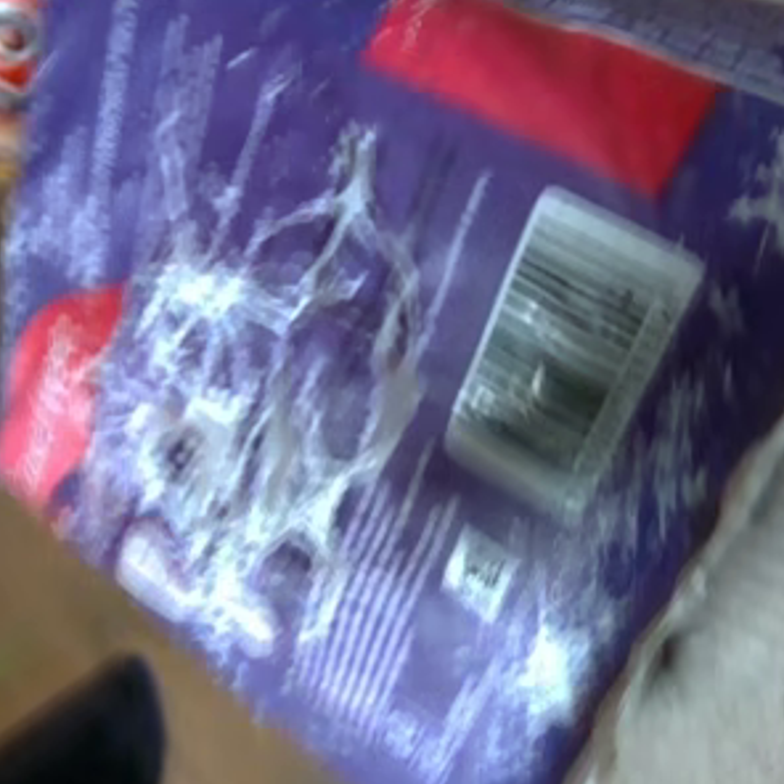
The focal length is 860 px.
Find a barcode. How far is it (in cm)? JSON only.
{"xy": [599, 290], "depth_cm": 8.4}
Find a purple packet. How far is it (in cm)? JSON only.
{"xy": [488, 197], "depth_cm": 8.7}
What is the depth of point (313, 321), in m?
0.100
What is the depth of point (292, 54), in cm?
9.5
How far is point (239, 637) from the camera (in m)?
0.125
